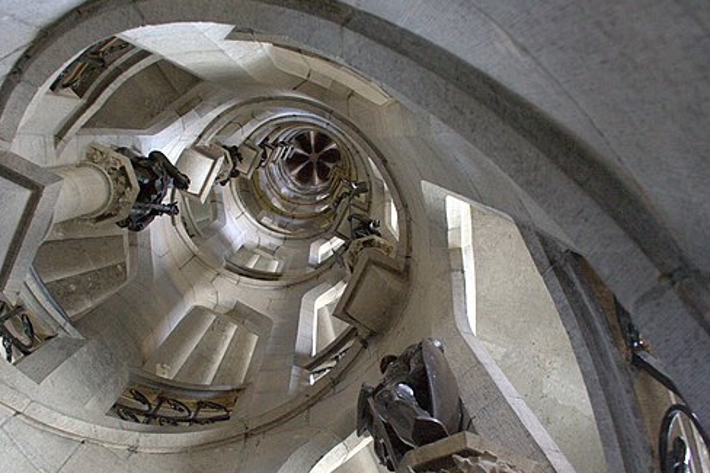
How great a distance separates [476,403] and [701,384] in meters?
3.67

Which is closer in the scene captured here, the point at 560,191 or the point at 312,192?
the point at 560,191

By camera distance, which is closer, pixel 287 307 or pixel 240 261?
pixel 287 307

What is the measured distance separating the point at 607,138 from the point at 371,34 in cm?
131

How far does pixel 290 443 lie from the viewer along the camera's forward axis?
21.6ft

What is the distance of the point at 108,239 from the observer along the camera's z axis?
1012 centimetres

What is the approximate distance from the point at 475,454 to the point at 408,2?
2924mm

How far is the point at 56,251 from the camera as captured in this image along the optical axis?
960cm

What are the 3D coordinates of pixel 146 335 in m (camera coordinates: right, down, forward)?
(-3.74, 1.78, 10.00)

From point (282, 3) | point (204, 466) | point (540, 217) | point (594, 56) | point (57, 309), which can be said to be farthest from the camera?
point (57, 309)

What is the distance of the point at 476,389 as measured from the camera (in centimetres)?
514

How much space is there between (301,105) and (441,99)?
8.07m

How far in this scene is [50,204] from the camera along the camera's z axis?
4493mm

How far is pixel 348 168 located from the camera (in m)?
17.1

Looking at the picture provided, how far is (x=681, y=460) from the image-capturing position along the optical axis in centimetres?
267

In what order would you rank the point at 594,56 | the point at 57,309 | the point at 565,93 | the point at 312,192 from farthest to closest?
the point at 312,192 > the point at 57,309 > the point at 565,93 > the point at 594,56

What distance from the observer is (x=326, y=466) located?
636cm

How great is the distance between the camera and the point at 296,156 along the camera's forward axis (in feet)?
65.3

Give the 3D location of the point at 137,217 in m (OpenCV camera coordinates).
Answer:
(-3.37, -0.28, 8.75)

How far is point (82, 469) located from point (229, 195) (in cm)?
1021

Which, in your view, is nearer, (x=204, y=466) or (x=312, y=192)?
(x=204, y=466)

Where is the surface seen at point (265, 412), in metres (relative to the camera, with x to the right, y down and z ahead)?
(-1.18, 2.31, 7.30)

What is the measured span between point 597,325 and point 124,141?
8277 mm
